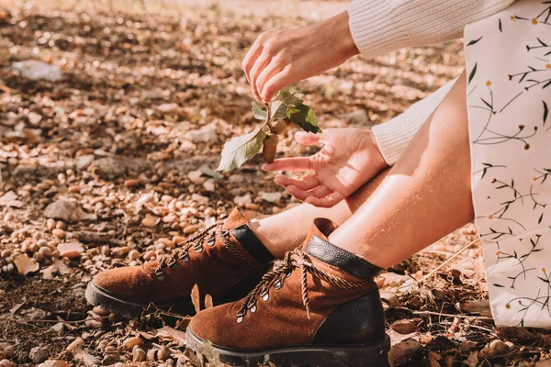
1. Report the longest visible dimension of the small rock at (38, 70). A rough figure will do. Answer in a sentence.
End to end, the small rock at (38, 70) spans about 0.1 m.
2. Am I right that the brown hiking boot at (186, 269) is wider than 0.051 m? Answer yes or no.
Yes
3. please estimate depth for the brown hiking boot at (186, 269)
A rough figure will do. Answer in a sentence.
Looking through the camera, the brown hiking boot at (186, 269) is about 1.2 m away.
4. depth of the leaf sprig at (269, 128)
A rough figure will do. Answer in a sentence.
The camera sees the leaf sprig at (269, 128) at a depth of 1.2 m.
